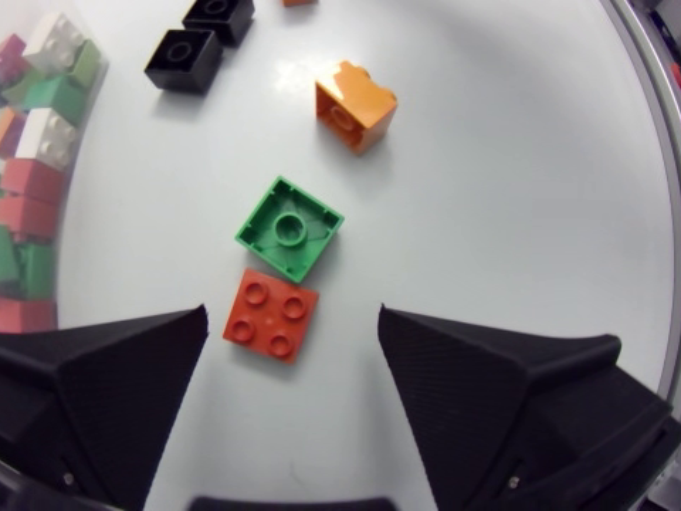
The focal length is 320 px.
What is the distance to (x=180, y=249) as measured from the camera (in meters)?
0.141

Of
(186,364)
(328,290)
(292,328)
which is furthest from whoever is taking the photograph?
(328,290)

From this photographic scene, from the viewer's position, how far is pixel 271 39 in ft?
0.501

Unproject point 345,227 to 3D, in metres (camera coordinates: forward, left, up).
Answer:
(0.148, -0.002, 0.013)

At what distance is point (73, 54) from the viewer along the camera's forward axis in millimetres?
108

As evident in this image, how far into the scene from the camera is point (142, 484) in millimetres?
61

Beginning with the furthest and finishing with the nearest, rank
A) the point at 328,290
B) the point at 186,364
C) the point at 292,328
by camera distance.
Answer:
the point at 328,290 → the point at 292,328 → the point at 186,364

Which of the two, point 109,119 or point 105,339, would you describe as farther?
point 109,119

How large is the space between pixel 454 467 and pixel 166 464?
152mm

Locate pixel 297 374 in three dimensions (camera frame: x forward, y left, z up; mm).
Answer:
(141, 19, -55)

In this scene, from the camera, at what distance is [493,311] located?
0.150m

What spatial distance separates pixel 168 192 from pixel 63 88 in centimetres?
9.4

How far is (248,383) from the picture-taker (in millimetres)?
139

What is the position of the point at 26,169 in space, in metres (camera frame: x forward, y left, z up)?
(0.101, 0.159, 0.042)

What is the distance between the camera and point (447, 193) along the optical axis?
15.3 centimetres

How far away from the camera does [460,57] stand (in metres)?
0.161

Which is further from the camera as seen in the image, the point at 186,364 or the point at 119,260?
the point at 119,260

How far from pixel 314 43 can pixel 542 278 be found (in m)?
0.184

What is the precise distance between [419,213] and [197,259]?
4.24 inches

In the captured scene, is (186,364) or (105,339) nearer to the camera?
(105,339)

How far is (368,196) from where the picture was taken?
0.490 ft

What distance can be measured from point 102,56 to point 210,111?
99mm

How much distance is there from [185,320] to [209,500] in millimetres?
128
